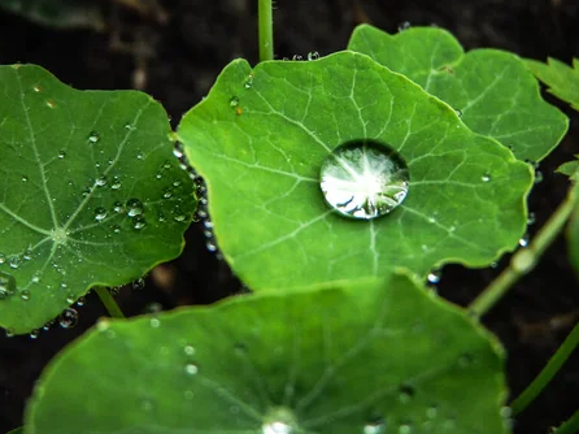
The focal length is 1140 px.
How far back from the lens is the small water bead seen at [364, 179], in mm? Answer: approximately 112 mm
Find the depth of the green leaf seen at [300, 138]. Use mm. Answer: approximately 113 mm
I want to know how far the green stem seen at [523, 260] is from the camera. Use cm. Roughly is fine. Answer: approximately 10 cm
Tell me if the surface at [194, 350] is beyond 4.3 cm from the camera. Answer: yes
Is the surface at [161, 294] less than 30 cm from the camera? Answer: yes
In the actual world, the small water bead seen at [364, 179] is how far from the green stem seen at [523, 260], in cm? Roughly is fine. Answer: approximately 2 cm
